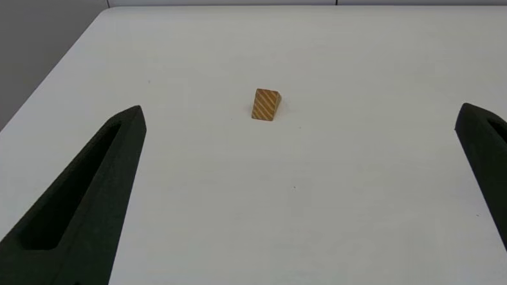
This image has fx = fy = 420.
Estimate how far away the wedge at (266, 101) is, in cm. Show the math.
Real span ≈ 3.6 cm
Endpoints: (263, 120), (269, 89)
Apparent span = sqrt((269 - 263)^2 + (120 - 89)^2) = 32 px
Distance from the camera = focal length * real span / apparent span = 420 * 3.6 / 32 = 47.2 cm
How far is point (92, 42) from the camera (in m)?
0.612
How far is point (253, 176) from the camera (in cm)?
39.6
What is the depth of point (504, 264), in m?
0.321
